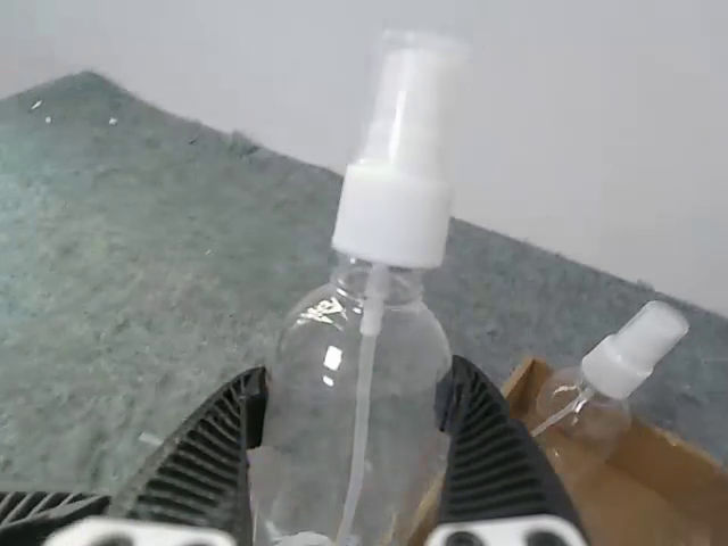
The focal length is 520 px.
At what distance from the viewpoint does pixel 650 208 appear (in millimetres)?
401

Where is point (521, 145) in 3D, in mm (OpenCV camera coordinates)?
(132, -101, 423)

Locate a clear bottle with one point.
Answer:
(358, 387)

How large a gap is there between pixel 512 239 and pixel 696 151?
14.8 cm

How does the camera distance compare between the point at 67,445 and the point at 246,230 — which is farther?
the point at 246,230

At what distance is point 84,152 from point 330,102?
23.7cm

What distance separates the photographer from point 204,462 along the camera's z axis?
0.297 ft

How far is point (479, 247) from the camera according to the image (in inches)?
17.46

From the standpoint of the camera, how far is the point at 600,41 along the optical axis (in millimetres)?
358

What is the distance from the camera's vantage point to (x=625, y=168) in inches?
15.62

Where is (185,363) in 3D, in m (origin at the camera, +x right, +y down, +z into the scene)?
(-0.118, 0.065, 0.354)

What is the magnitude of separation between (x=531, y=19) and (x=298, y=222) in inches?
9.12

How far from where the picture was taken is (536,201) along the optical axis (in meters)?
0.443

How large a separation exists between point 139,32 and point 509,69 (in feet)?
1.233

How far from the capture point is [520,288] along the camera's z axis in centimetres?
41.8

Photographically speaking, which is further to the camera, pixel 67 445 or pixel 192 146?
pixel 192 146

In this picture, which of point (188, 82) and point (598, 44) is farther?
point (188, 82)

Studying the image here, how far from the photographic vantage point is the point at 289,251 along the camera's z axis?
0.415 meters
